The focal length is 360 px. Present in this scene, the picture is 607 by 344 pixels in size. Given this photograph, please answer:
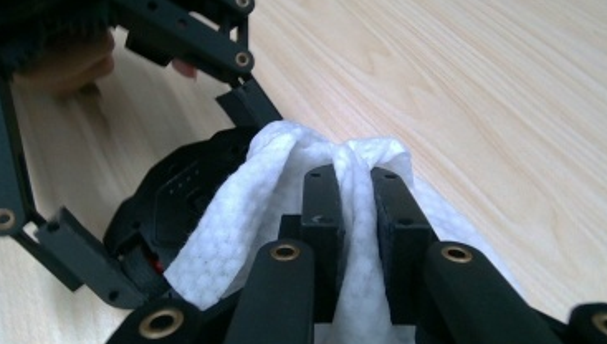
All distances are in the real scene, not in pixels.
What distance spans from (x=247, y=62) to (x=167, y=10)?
31mm

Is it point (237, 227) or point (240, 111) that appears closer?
point (237, 227)

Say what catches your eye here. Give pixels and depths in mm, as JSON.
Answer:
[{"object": "wipe", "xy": [237, 219], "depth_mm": 75}, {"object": "car", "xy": [169, 189], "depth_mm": 131}]

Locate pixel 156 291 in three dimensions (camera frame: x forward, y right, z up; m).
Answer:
(0.116, -0.047, -0.038)

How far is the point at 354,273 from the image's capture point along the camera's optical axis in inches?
2.99

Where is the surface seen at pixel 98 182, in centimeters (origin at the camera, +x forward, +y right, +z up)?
(16.2, -9.1, -0.5)

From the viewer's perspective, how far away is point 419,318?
0.229 ft

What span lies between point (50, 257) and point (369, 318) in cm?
9.5

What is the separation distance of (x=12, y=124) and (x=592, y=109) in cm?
28.3

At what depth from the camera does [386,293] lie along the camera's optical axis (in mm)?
75

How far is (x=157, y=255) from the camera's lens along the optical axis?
121 mm

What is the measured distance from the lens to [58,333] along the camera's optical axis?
128 mm

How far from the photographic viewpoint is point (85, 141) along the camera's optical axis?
0.175 m

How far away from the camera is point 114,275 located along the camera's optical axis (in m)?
0.111

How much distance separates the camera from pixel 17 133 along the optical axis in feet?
0.344

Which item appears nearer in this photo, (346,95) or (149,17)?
(149,17)

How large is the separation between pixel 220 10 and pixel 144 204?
0.077 metres

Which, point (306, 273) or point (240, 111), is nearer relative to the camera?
point (306, 273)
